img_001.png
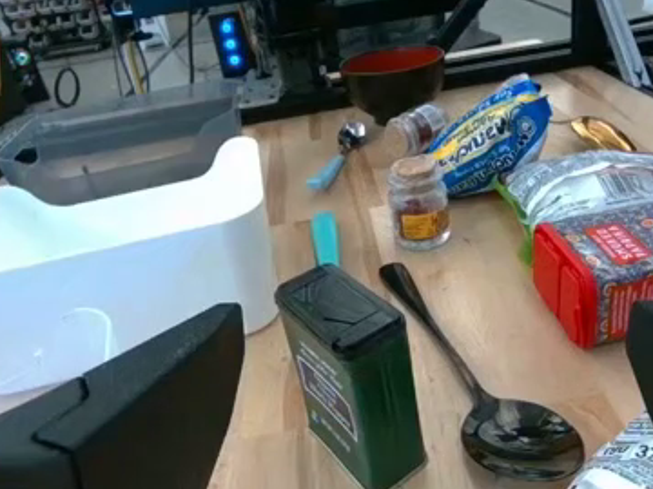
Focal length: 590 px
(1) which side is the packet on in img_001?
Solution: right
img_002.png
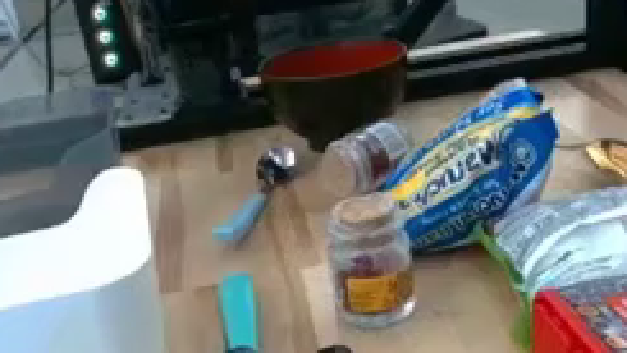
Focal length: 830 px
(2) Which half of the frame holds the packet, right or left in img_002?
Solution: right
